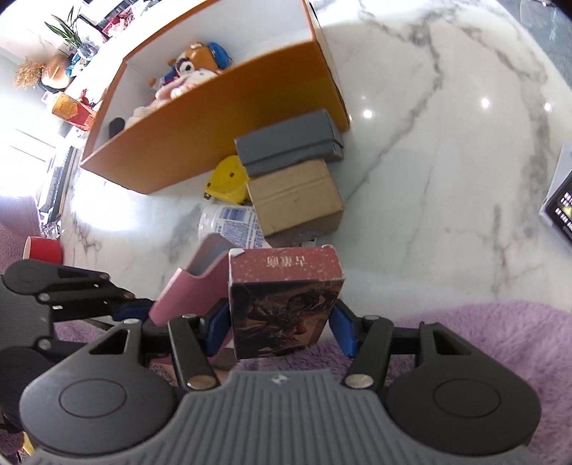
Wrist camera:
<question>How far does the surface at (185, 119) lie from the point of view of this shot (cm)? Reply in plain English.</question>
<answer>The distance between the lens and the surface at (185, 119) is 21.2 cm.</answer>
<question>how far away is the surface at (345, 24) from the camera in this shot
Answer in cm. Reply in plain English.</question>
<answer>The surface at (345, 24) has a depth from the camera of 28.5 cm.</answer>
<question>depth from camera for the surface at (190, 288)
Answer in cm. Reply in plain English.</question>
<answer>From where the picture was taken, the surface at (190, 288) is about 15.3 cm away.</answer>
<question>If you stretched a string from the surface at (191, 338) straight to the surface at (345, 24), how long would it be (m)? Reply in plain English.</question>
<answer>A straight line from the surface at (191, 338) to the surface at (345, 24) would be 0.420 m long.</answer>
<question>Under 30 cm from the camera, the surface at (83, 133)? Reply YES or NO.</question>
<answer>NO</answer>
